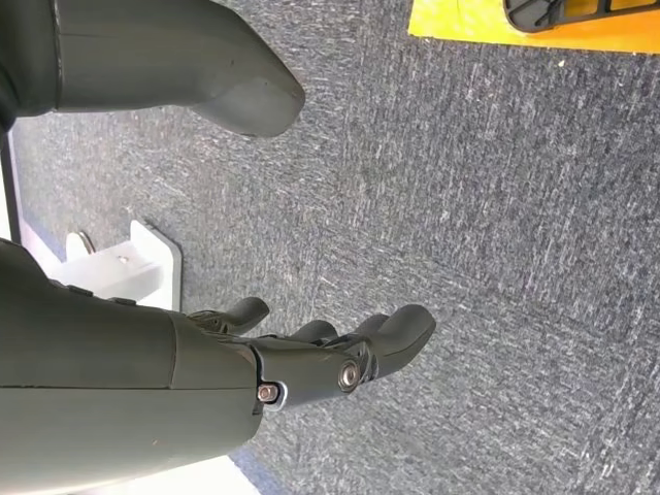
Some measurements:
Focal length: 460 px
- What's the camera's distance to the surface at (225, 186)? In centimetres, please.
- About 98.6 centimeters.
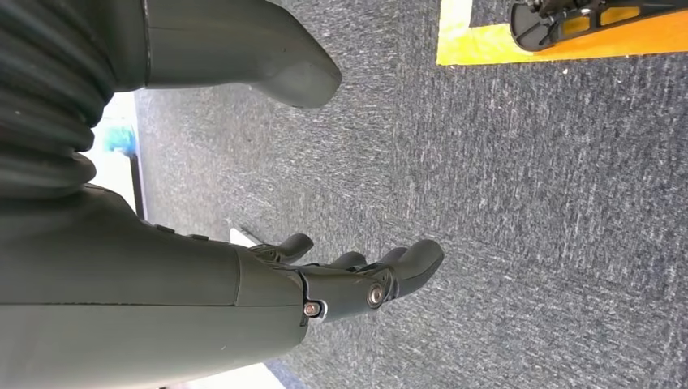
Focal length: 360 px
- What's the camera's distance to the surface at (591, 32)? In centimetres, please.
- About 47.0 centimeters.
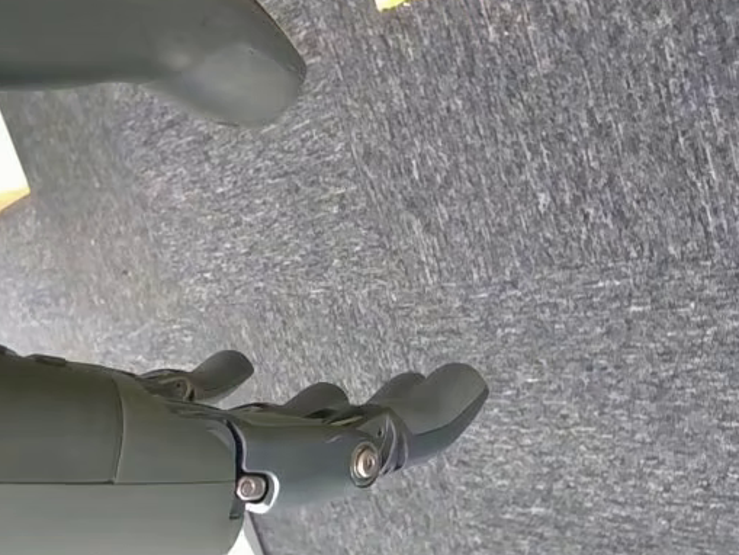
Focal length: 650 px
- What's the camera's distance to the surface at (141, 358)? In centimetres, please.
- About 112.9 centimeters.
